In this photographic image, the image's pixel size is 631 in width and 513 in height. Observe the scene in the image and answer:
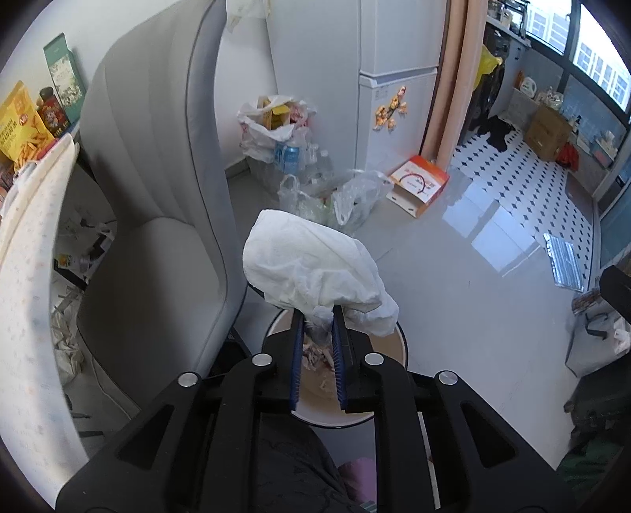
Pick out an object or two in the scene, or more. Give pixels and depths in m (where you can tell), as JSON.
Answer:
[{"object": "grey chair", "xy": [157, 197], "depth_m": 0.465}, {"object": "crumpled white tissue", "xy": [315, 264], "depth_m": 0.120}, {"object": "bin", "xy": [388, 347]}]

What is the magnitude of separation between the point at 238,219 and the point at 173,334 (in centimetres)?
73.2

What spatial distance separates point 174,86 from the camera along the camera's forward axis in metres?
0.169

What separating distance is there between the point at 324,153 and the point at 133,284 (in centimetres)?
81.6

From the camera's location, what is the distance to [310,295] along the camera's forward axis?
11.5 centimetres

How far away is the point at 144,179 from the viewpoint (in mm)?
427

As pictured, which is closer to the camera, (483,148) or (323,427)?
(323,427)

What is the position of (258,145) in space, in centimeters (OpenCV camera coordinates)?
(-21.7, -41.0, 84.4)

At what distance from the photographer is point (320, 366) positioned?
0.558m

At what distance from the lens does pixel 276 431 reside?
31.2cm

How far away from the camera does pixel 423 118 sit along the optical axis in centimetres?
87.8

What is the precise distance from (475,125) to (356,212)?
130.7cm

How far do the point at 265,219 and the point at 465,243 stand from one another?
1.055 meters

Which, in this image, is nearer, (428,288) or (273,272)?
(273,272)

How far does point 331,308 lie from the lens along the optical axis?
11.4cm

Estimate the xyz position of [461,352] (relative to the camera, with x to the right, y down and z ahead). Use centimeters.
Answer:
(52.4, 35.7, 70.5)

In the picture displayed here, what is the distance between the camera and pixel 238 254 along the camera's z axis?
0.378m

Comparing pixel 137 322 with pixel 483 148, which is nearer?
pixel 137 322
